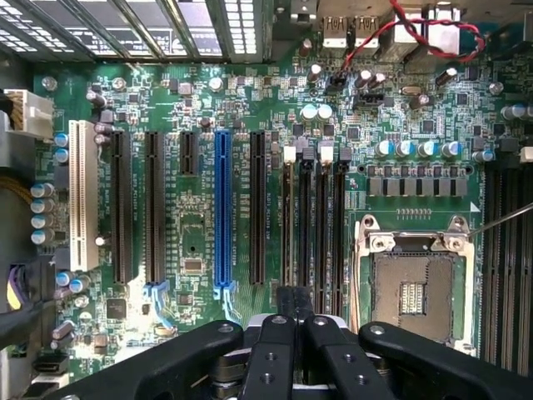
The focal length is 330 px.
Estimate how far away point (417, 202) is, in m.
0.199
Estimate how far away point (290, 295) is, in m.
0.144
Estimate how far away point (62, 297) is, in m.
0.190
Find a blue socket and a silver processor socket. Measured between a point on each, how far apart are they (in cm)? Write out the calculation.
Blue socket: at (222, 213), depth ≈ 19.4 cm
Silver processor socket: at (415, 287), depth ≈ 19.9 cm
Difference in the image plane ≈ 12.5 cm
Depth difference = 19.9 − 19.4 = 0.5 cm
Total distance = √(difference in the image plane² + depth difference²) = √(12.5² + 0.5²) = 12.5 cm
